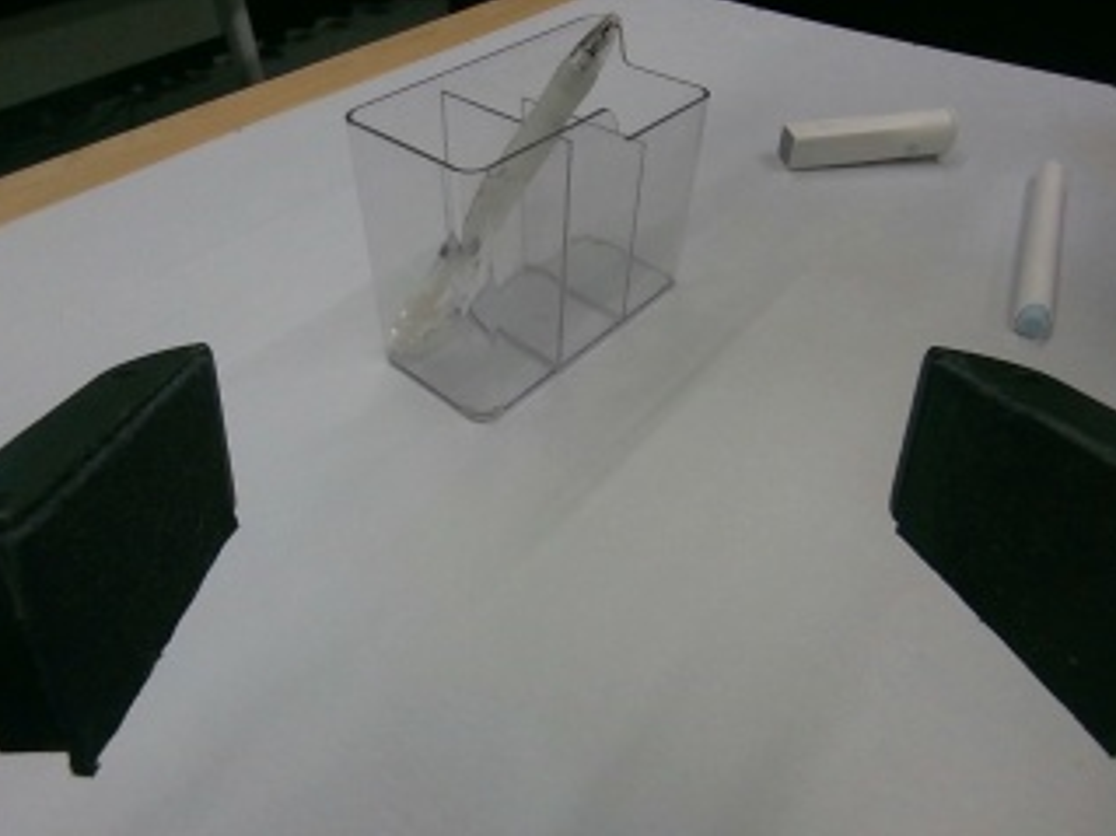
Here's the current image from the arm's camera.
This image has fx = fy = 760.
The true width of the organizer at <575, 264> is 14 cm.
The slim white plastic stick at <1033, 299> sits 31 cm from the camera.
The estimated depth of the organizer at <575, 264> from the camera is 27 cm.
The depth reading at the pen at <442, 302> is 26 cm.
